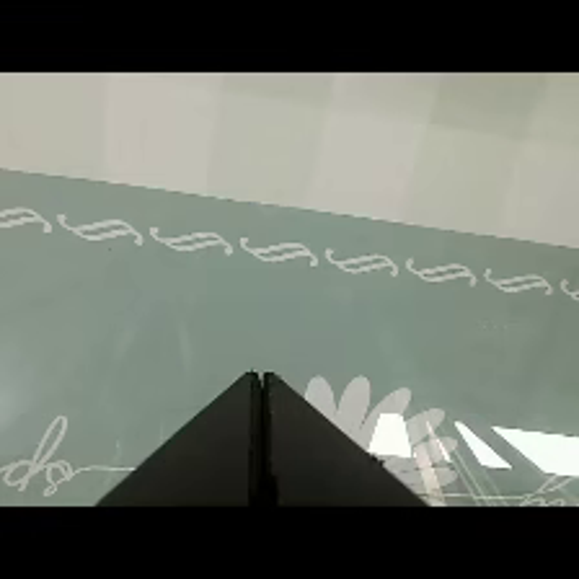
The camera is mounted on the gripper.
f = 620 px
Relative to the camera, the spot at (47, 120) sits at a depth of 22.5 centimetres.
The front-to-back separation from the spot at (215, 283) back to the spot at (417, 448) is 4.2 centimetres.
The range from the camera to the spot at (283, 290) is 26.1 centimetres.
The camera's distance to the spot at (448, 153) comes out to 24.3 centimetres.
